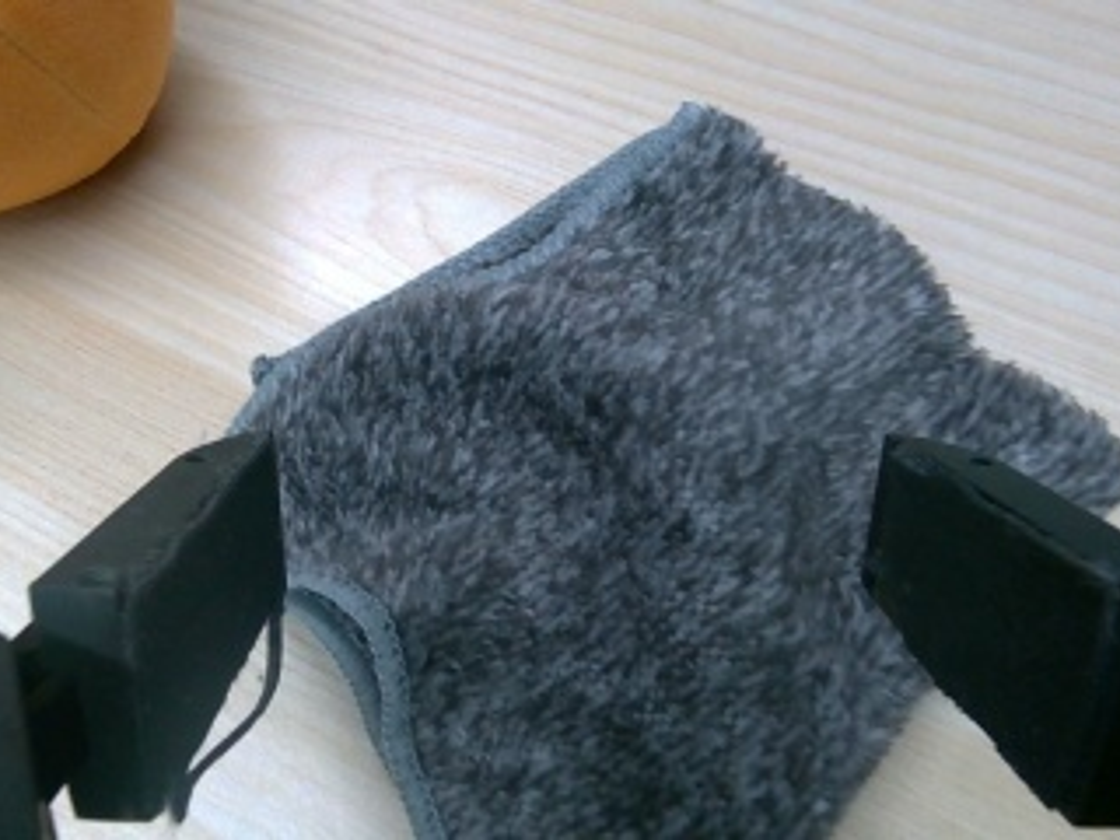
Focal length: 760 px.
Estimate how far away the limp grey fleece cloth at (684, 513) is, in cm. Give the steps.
Real size ≈ 13.9 cm
Edges: (363, 705), (971, 343)
Size in pixels = √((971 - 363)² + (705 - 343)²) = 708 px
Depth = focal length · real size / size in pixels = 760 · 13.9 / 708 = 14.9 cm
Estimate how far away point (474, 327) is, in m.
0.149
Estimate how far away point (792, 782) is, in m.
0.124
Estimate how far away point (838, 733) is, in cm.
12.9
